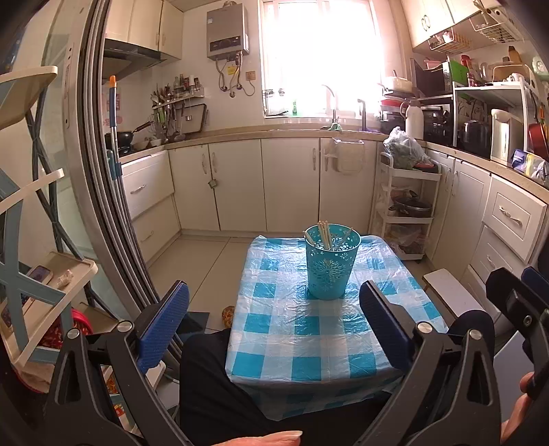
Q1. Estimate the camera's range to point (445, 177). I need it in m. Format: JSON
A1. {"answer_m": 0.87}

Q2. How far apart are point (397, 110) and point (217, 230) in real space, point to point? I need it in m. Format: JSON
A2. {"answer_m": 1.64}

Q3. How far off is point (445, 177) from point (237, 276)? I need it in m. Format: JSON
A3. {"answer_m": 1.36}

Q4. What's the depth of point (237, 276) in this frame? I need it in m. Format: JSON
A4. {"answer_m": 1.22}

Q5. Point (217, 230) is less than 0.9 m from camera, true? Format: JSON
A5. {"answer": false}

